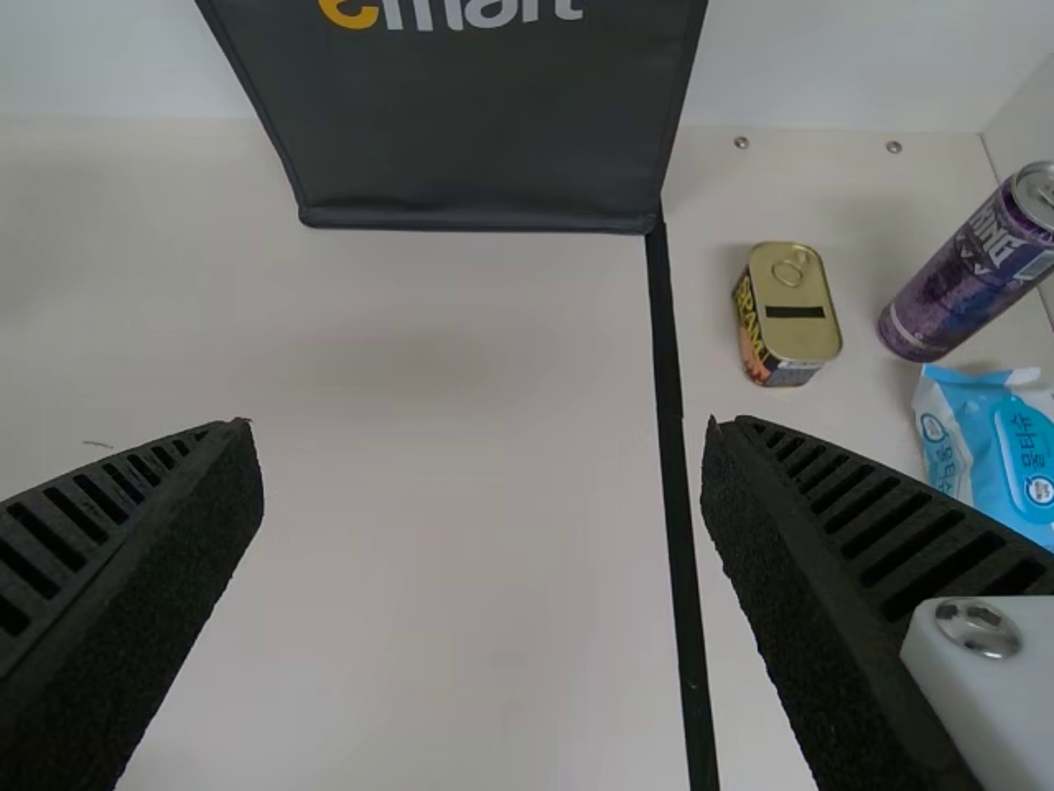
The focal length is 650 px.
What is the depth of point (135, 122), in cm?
58.8
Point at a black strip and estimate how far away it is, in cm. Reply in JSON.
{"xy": [700, 745], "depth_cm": 38.3}
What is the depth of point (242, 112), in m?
0.59
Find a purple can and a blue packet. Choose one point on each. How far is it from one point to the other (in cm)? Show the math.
Purple can: pixel (997, 256), depth ≈ 38.5 cm
Blue packet: pixel (985, 424), depth ≈ 41.4 cm
Offset across the image ≈ 10.3 cm
Depth offset = 41.4 − 38.5 = 2.9 cm
Distance = √(offset across the image² + depth offset²) = √(10.3² + 2.9²) = 10.7 cm
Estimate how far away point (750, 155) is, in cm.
58.0
